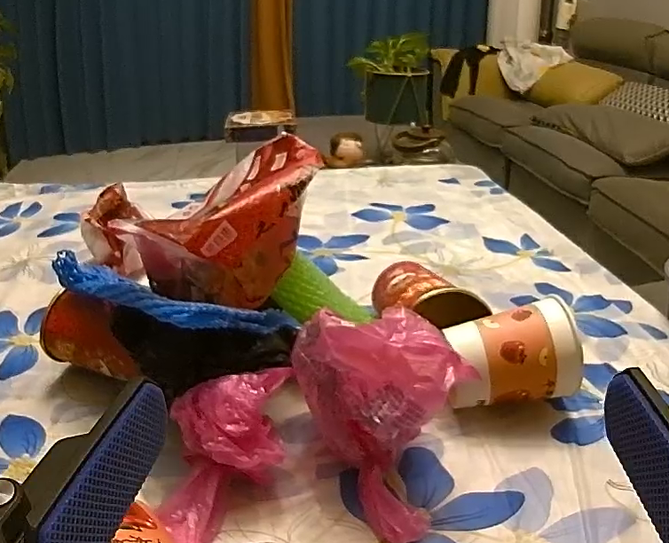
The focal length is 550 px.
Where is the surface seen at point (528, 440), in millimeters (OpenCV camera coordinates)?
(120, 109, 314)

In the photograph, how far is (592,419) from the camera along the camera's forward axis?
32.3 cm

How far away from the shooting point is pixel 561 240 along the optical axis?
1.884 ft

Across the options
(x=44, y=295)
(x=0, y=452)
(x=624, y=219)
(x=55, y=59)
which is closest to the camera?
(x=0, y=452)

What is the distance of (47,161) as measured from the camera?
10.048 feet

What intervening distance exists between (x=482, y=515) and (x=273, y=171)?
0.252 meters

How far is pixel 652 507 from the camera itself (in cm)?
8.0

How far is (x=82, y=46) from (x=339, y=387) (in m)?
3.383

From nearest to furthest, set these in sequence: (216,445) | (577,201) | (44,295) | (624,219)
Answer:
1. (216,445)
2. (44,295)
3. (624,219)
4. (577,201)

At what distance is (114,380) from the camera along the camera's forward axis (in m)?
0.365

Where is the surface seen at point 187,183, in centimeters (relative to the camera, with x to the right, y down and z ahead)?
(-20.8, -12.1, 73.4)

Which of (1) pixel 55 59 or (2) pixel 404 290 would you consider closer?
(2) pixel 404 290

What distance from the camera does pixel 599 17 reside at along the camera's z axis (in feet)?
8.413

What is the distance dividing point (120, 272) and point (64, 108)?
123.57 inches

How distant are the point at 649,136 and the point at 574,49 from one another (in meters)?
1.261

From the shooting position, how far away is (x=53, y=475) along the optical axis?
0.078 m

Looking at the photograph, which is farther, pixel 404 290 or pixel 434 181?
pixel 434 181

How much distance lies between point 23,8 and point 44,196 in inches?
115.36

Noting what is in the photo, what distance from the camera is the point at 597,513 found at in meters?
0.257

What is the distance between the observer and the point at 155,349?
30.6 centimetres

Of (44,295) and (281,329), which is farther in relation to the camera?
(44,295)

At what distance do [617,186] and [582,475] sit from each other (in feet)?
4.976

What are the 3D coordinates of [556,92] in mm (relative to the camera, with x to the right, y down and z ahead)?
(1071, -862, 2358)
